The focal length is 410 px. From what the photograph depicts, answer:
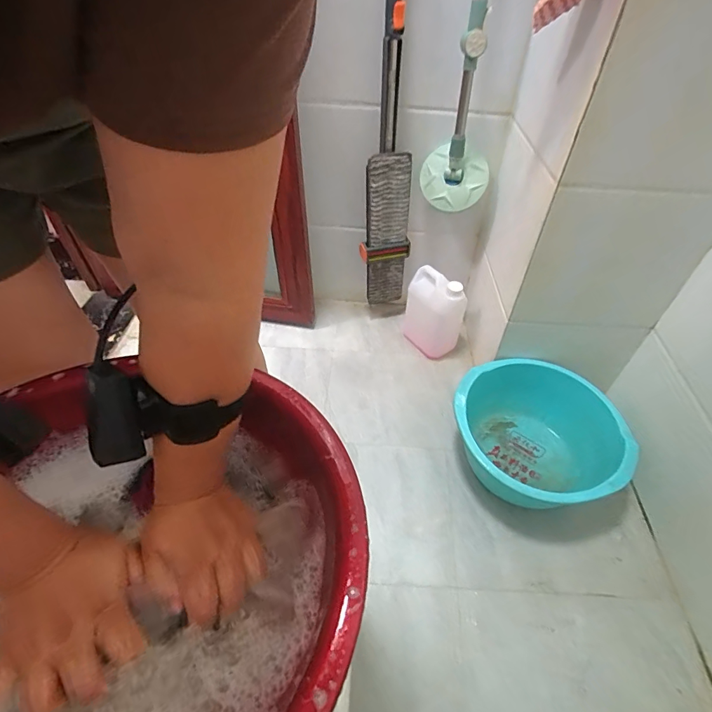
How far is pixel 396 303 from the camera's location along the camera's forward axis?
4.226 ft

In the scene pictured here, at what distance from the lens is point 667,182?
0.706 metres

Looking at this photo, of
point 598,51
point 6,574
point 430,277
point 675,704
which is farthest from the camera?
point 430,277

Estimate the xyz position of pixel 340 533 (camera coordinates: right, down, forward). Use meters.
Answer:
(-0.011, 0.130, 0.299)

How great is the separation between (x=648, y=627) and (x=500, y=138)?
1006mm

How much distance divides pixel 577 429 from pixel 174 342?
2.927 ft

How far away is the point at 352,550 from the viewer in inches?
11.20

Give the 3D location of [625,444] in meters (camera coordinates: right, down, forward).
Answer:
(0.532, 0.175, 0.784)

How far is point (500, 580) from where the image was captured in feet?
2.515

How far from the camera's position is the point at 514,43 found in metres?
0.773

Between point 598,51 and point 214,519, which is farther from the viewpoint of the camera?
point 598,51

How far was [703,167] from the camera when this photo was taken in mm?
622

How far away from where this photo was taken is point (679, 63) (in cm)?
69.5

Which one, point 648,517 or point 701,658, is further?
point 648,517

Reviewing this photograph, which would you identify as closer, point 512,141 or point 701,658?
point 701,658

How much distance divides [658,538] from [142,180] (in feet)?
3.314

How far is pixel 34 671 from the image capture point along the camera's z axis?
292 mm

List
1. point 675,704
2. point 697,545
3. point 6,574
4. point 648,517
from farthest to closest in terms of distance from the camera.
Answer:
point 648,517, point 697,545, point 675,704, point 6,574

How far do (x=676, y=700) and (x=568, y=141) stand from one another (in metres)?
0.899

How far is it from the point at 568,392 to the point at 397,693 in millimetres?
676

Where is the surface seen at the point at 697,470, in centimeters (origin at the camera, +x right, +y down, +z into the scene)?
(61.6, 20.6, 70.8)

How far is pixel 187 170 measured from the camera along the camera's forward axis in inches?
8.52

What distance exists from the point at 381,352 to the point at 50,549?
3.018 feet
